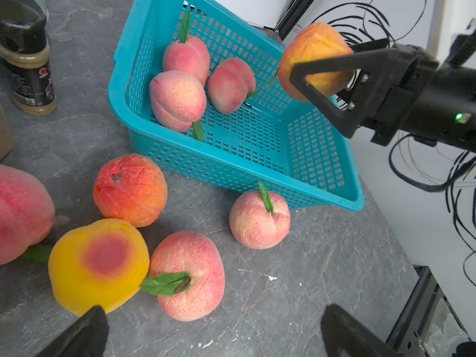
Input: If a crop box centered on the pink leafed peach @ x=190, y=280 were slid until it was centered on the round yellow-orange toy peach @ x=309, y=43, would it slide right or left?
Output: right
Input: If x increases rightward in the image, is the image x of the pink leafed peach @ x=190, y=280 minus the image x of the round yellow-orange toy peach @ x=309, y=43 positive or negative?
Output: negative
